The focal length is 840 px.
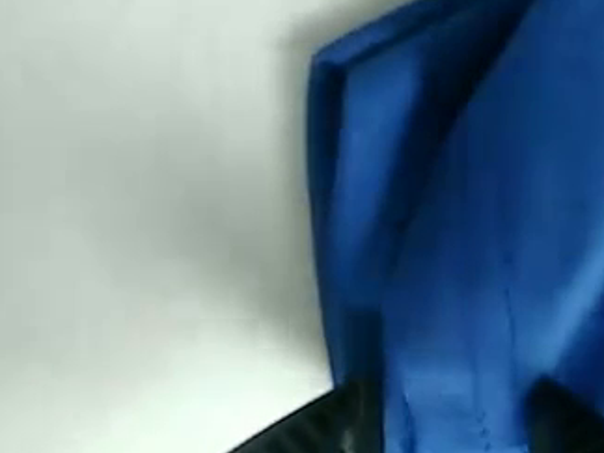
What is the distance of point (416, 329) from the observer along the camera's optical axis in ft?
0.382

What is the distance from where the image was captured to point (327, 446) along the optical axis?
0.362 feet

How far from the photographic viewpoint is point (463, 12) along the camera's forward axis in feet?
0.354

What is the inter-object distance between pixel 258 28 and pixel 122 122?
0.88 inches

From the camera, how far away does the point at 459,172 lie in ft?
0.363

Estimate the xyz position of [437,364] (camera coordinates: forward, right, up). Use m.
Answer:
(0.117, 0.019, -0.019)

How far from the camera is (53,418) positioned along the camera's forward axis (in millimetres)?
133

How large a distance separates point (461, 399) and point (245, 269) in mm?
36

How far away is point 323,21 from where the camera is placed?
112mm

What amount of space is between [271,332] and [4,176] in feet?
0.137

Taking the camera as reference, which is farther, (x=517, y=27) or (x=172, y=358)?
(x=172, y=358)

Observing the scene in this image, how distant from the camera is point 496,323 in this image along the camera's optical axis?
0.371 feet

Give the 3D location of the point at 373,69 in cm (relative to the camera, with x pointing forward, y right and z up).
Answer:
(11.1, 0.9, 2.0)

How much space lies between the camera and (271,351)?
12.7 cm

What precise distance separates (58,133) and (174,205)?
0.057 feet

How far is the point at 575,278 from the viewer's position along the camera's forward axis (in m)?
0.108

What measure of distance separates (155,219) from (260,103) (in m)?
0.022

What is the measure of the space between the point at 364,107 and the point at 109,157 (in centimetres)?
3.6

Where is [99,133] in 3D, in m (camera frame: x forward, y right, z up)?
(0.120, -0.027, 0.012)
